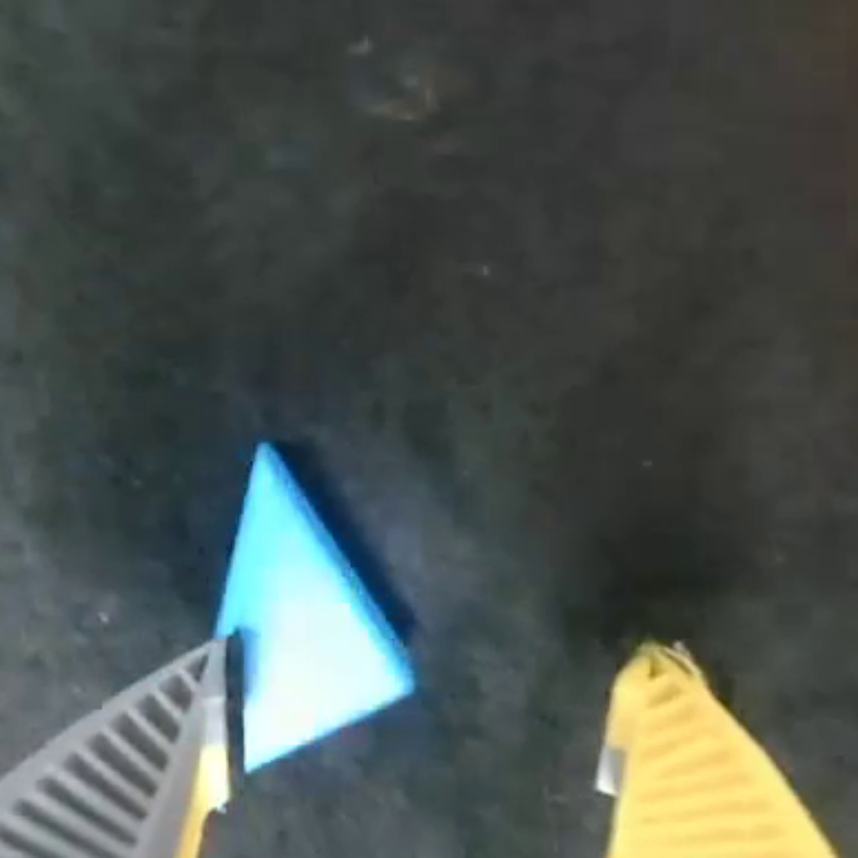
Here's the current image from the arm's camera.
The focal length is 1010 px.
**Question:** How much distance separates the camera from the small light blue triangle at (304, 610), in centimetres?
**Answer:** 12.0 centimetres.

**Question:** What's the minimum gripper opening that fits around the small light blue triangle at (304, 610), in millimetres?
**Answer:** 19 millimetres.

